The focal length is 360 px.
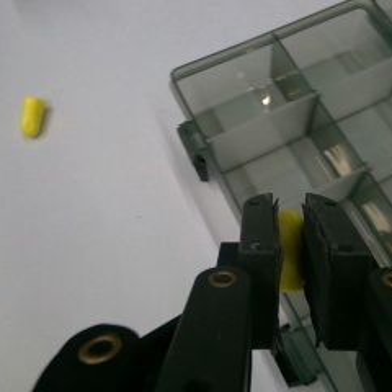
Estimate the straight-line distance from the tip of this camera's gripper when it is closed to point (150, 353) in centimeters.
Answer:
6.2

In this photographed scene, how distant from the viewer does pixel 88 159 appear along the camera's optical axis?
9.40 inches

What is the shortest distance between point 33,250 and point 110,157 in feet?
0.23

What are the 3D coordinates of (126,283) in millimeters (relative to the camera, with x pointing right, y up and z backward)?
(-37, -48, -205)

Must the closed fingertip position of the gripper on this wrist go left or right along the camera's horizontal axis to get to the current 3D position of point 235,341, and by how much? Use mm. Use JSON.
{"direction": "left", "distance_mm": 21}

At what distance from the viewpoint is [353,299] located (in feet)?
0.21

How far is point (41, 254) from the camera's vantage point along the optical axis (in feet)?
0.72

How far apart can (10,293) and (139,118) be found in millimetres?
127

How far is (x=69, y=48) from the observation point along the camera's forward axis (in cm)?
27.7

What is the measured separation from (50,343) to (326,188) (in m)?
0.16

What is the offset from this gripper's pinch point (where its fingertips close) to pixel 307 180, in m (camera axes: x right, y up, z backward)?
(0.041, 0.016, -0.097)

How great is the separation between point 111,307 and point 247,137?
118 mm

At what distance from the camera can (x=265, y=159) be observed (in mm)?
216

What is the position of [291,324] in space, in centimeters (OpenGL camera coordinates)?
(4.2, -5.6, -15.0)

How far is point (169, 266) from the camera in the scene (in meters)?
0.20

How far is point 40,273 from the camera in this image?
0.709ft

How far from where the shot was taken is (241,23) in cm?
26.1

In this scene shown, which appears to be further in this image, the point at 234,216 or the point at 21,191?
the point at 21,191

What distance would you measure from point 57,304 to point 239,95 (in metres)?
0.17

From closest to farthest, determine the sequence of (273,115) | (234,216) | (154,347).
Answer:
(154,347), (273,115), (234,216)

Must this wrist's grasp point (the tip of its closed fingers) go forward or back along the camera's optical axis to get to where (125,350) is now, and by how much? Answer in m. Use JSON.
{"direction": "back", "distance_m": 0.052}

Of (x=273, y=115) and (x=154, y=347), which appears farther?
(x=273, y=115)

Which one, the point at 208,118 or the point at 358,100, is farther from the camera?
the point at 208,118

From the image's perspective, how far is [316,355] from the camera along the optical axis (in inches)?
5.46

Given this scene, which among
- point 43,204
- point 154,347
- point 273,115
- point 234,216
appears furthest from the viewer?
point 43,204

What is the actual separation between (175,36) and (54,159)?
0.400 feet

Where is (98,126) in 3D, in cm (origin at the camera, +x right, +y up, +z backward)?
(-6.2, 4.6, -24.7)
